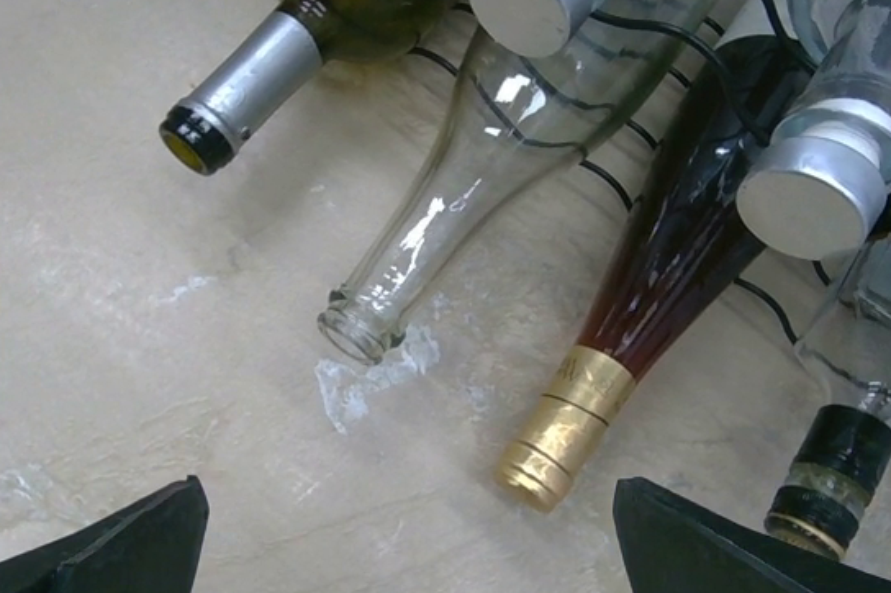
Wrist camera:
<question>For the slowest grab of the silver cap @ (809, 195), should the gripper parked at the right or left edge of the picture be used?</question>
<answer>left</answer>
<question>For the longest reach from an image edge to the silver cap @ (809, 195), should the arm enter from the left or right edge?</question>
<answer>left</answer>
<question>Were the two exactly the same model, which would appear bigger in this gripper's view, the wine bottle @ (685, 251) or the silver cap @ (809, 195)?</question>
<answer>the silver cap</answer>
